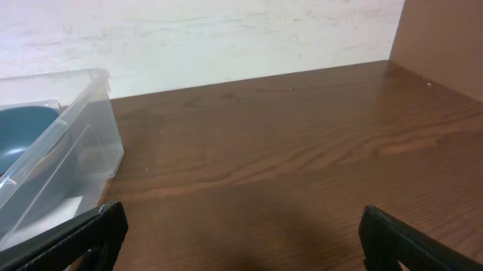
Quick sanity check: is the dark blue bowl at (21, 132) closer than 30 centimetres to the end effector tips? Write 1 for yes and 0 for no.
0
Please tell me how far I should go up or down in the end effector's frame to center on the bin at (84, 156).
7.3 centimetres down
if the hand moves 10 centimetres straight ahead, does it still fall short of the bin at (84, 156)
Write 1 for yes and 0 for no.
1
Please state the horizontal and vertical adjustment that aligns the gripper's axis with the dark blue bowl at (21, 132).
31.6 centimetres to the left, 7.1 centimetres down
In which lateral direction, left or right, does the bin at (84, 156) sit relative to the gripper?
Left
